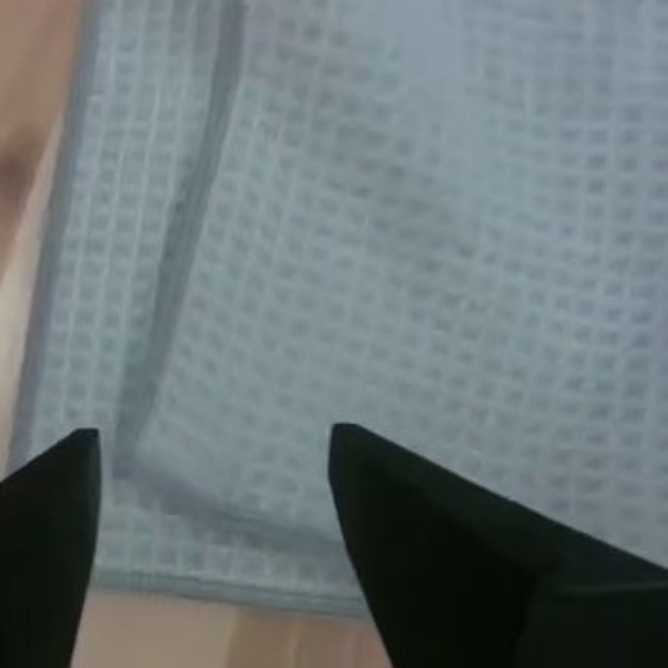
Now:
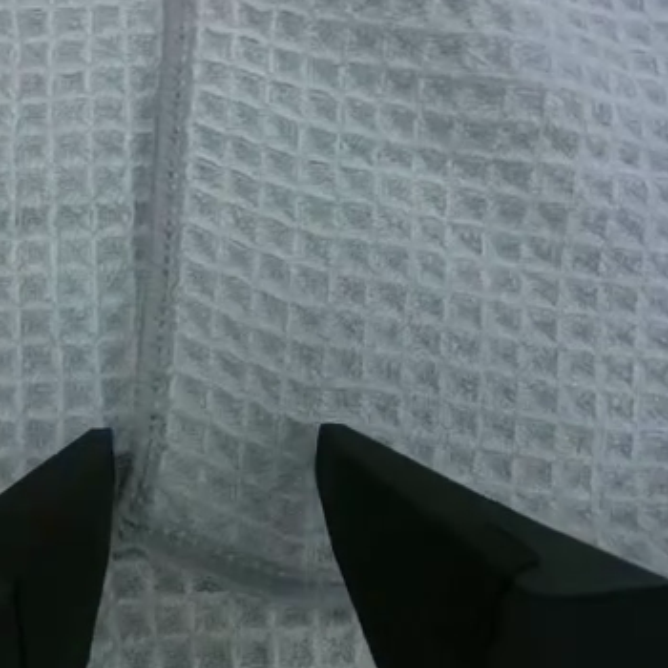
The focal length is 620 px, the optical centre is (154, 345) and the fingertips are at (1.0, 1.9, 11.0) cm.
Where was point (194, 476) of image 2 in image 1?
[173, 432]
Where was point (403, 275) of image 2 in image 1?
[339, 324]
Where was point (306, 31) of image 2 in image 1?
[301, 145]
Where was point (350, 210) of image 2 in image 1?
[310, 274]
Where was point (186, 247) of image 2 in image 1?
[191, 282]
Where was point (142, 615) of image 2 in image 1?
[123, 519]
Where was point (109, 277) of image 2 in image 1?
[139, 294]
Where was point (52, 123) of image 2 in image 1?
[119, 183]
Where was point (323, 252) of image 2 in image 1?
[285, 300]
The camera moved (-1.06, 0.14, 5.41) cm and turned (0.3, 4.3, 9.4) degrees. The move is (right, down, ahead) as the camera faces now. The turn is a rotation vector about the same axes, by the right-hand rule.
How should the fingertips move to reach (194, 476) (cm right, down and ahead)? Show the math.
Same point in image 1: (173, 432)
Lens distortion: small
Corrected for the turn = (173, 432) rotated by (-0.3, -4.3, -9.4) degrees = (141, 435)
Disparity in x = 141 - 194 = -53 px
Pixels from centre = 141 - 154 = -13 px
Depth = (focal length * move right - pixels from centre * move ahead) / disparity = (620 * (-1.06) - (-13) * 5.41) / (-53) = (-657.2 - (-70.33)) / (-53) = -586.87 / (-53) = 11.1 cm
Right of the camera = (x - centre x) * depth / focal length = (194 - 154) * 11.1 / 620 = 0.7 cm
Down from the camera = (y - centre y) * depth / focal length = (476 - 345) * 11.1 / 620 = 2.3 cm
From the fingertips = (right, down, depth) - fingertips = (0.7, 2.3, 11.1) - (1.0, 1.9, 11.0) = (-0.3, 0.4, 0.1) cm
Between the fingers? yes
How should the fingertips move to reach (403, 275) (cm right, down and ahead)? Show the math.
Same point in image 1: (339, 324)
Lens distortion: small
Corrected for the turn = (339, 324) rotated by (-0.3, -4.3, -9.4) degrees = (284, 302)
Disparity in x = 284 - 403 = -119 px
Pixels from centre = 284 - 154 = 130 px
Depth = (focal length * move right - pixels from centre * move ahead) / disparity = (620 * (-1.06) - 130 * 5.41) / (-119) = (-657.2 - 703.3) / (-119) = -1360.5 / (-119) = 11.4 cm
Right of the camera = (x - centre x) * depth / focal length = (403 - 154) * 11.4 / 620 = 4.6 cm
Down from the camera = (y - centre y) * depth / focal length = (275 - 345) * 11.4 / 620 = -1.3 cm
From the fingertips = (right, down, depth) - fingertips = (4.6, -1.3, 11.4) - (1.0, 1.9, 11.0) = (3.6, -3.2, 0.4) cm
Between the fingers? no
